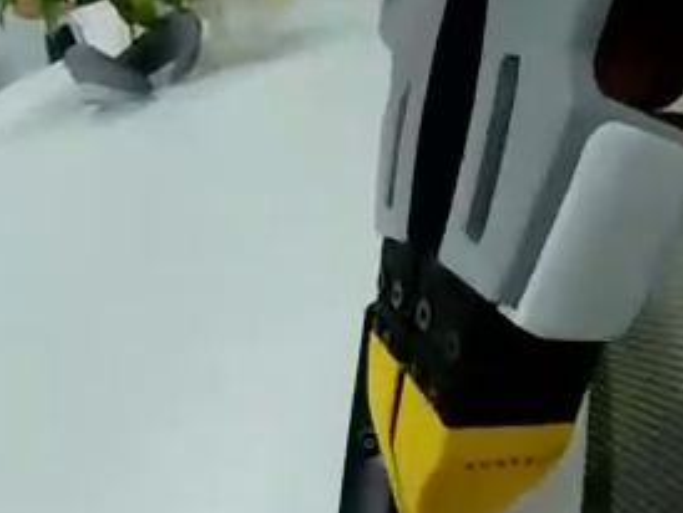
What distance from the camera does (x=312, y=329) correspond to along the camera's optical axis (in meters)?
0.205

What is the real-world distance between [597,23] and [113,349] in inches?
8.26

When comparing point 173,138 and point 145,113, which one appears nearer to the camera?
point 173,138

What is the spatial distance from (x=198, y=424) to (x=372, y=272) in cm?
10.1

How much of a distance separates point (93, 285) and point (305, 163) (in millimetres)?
153

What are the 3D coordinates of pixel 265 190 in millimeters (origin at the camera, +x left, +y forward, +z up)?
(45, 309, 40)

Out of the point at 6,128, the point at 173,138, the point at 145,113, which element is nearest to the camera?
the point at 173,138

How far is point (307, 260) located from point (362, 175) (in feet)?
0.295

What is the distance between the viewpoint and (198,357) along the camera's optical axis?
0.198m

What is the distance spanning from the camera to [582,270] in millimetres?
60

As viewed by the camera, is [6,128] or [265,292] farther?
[6,128]

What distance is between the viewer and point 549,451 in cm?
8.2

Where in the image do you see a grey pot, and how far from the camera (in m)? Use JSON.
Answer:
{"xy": [103, 33], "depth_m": 0.623}

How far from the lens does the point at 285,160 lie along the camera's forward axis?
13.54 inches

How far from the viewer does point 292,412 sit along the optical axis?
17.1 centimetres

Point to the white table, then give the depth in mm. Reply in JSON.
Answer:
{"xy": [11, 414], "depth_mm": 182}

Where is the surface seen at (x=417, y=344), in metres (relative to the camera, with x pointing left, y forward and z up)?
(-0.014, 0.093, -0.016)

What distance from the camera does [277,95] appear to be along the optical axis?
0.477 m

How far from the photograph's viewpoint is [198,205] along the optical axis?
0.998ft
